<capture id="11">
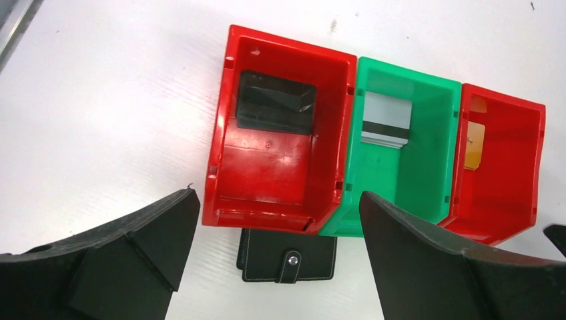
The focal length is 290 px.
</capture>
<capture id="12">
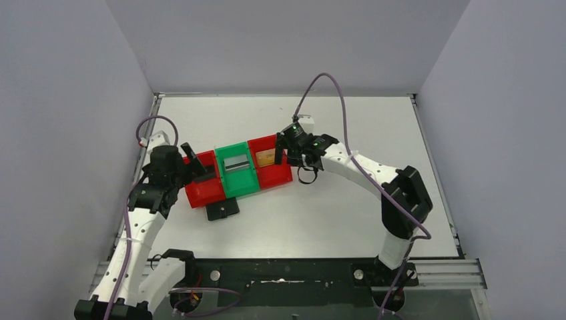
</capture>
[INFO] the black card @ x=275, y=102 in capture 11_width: 2.3 inches.
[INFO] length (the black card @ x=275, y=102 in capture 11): 3.4 inches.
